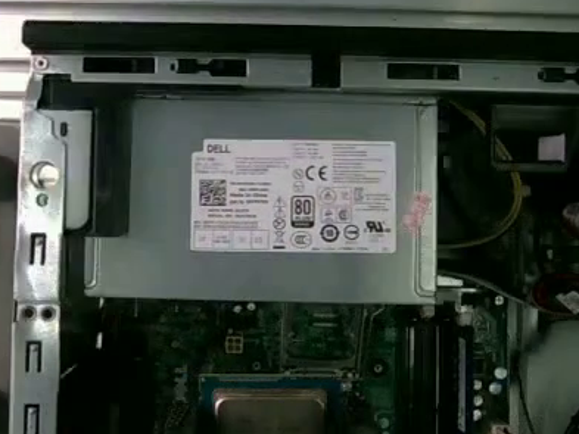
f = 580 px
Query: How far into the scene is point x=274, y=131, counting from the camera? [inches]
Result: 8.8 in
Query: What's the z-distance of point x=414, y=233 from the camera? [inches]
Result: 8.9 in
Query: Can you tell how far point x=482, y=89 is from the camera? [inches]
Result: 8.7 in
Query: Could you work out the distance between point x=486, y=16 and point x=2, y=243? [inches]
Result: 13.9 in
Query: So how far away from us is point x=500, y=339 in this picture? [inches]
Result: 14.7 in
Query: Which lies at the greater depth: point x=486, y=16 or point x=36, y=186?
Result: point x=486, y=16
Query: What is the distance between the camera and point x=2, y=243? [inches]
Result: 14.2 in
